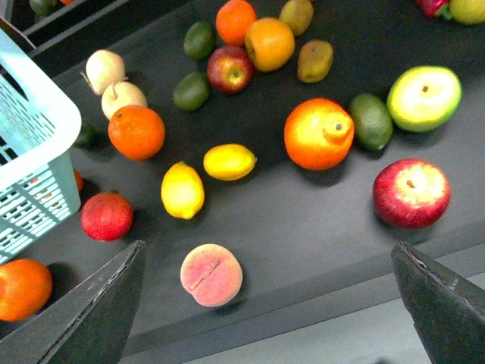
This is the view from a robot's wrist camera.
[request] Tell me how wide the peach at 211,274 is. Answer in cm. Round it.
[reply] about 8 cm
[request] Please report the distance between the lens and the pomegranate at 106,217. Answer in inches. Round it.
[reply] about 18 in
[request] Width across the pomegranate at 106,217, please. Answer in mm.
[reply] about 76 mm
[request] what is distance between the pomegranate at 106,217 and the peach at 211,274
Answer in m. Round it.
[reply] about 0.20 m
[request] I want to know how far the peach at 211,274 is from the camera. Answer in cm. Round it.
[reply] about 37 cm
